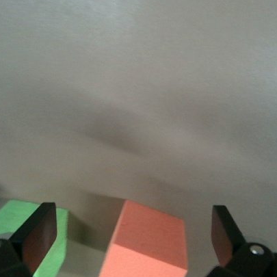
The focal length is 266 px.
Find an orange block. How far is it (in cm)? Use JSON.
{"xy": [145, 245], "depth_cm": 20.7}
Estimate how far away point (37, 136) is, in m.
0.245
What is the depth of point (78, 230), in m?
0.269
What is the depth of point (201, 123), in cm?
23.1
